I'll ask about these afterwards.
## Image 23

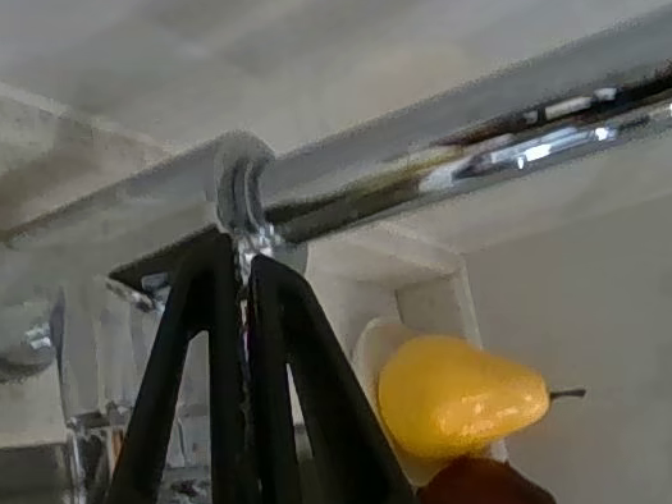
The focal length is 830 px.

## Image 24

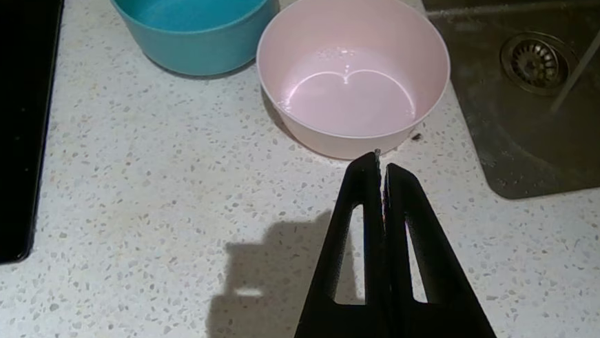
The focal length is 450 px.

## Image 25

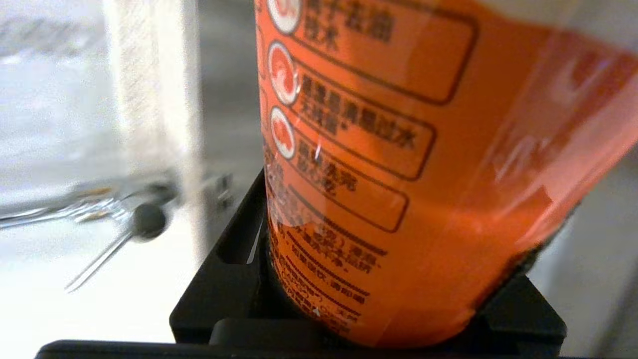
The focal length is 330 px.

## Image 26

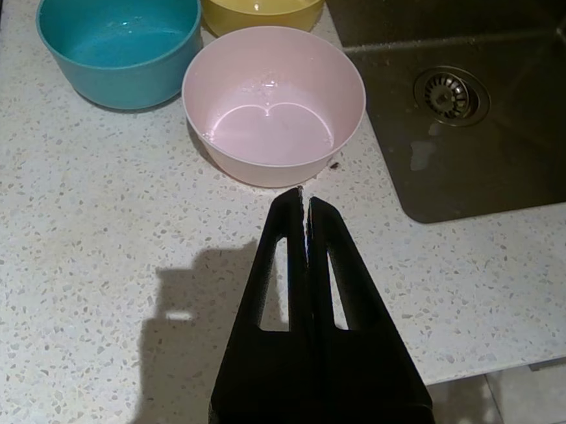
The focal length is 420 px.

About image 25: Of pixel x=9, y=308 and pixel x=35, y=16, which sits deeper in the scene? pixel x=9, y=308
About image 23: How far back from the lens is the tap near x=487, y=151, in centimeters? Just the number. 21
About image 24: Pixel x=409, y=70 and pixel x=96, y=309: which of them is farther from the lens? pixel x=409, y=70
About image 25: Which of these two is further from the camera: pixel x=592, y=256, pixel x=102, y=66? pixel x=102, y=66
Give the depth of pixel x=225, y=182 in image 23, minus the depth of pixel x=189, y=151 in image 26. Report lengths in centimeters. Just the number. -8
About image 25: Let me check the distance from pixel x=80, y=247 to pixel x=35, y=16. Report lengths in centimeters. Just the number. 27
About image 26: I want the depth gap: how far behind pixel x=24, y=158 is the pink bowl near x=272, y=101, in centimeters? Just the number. 4
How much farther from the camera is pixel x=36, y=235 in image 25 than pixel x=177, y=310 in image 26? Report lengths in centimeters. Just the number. 13
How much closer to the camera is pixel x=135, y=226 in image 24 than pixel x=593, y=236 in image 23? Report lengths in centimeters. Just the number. 29
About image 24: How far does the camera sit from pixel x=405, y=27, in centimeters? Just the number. 31
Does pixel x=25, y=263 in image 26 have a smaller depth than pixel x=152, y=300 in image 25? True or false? True.
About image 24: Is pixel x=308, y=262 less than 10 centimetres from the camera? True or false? False.
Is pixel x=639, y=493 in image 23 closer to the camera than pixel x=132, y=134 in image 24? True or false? False.
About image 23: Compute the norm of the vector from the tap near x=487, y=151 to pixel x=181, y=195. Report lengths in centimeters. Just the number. 8
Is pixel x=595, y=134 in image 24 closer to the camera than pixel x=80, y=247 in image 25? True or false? True.
